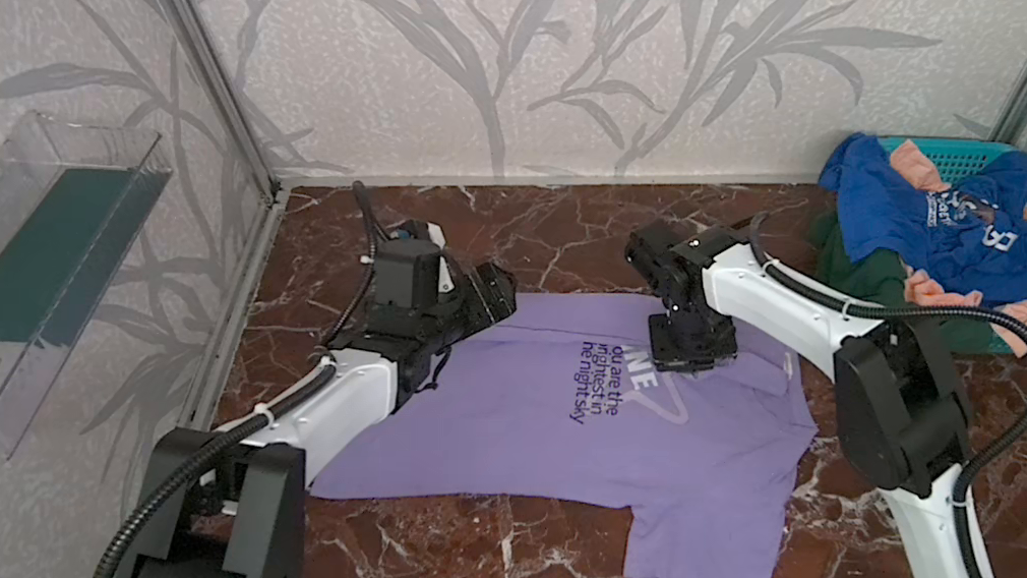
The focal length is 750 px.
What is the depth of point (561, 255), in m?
1.146
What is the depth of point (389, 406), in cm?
65.6
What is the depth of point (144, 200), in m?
0.754
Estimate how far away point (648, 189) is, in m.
1.244
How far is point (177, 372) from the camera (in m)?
1.036
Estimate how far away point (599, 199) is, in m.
1.227
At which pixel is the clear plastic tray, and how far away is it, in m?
(68, 199), 0.783 m
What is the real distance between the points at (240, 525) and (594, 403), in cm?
56.8
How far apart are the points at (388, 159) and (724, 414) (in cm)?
68.8
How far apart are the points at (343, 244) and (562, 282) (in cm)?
35.3
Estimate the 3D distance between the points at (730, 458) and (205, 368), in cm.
74.5
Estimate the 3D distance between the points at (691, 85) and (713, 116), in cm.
7.4
